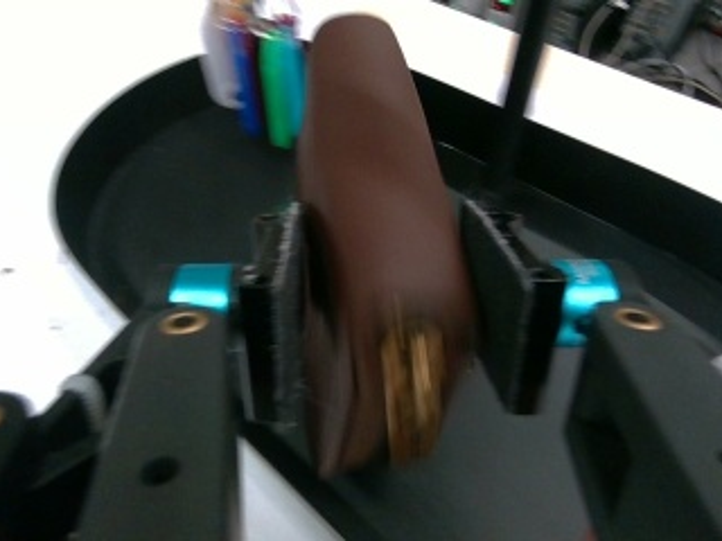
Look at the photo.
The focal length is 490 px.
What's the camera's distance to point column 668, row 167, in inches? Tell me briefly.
Point column 668, row 167 is at a depth of 9.5 inches.
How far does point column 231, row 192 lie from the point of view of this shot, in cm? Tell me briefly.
The range from the camera to point column 231, row 192 is 21.4 centimetres.
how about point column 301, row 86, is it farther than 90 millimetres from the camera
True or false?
true
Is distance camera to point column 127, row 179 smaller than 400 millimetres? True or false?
true
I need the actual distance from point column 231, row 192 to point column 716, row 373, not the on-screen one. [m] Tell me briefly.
The 3D distance between point column 231, row 192 and point column 716, row 373 comes to 0.188 metres.
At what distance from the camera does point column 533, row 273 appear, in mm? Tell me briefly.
In camera coordinates, point column 533, row 273 has a depth of 81 millimetres.
